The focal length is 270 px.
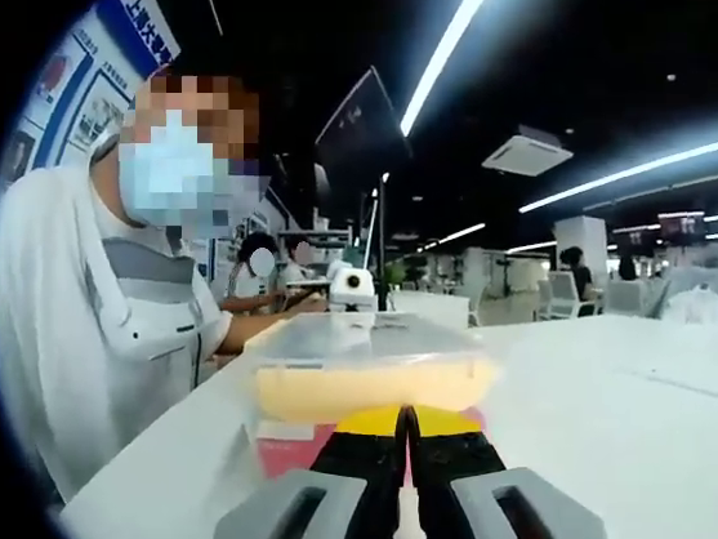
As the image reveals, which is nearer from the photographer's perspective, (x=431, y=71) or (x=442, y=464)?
(x=442, y=464)

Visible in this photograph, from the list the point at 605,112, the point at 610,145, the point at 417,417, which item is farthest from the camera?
the point at 610,145

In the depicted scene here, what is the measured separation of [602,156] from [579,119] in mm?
997

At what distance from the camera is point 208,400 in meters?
0.26

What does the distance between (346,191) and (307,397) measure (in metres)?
1.18

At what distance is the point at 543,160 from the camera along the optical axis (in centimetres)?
280.9

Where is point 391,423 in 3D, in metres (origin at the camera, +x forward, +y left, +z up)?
(0.093, -0.011, -0.059)

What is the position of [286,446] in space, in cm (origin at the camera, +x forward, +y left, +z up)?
(13.0, 4.6, -10.0)

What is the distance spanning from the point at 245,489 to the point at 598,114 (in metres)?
3.63

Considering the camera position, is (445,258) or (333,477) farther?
(445,258)

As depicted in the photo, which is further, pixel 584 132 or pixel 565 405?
pixel 584 132

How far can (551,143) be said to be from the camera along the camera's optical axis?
244.8 cm

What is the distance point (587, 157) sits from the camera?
2.60 metres

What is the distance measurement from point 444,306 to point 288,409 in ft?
6.74

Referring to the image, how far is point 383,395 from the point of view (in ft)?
0.41

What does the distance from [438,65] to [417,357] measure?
7.594 feet

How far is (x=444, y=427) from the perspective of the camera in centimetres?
8.4

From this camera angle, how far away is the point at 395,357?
12.5 centimetres

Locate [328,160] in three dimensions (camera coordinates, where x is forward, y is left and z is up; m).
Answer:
(1.222, 0.159, 0.513)

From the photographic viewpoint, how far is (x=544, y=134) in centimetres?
245.2

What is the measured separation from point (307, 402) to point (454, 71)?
2.73m

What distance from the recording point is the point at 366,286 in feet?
1.55

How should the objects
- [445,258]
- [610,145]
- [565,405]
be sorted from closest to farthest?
[565,405] < [610,145] < [445,258]
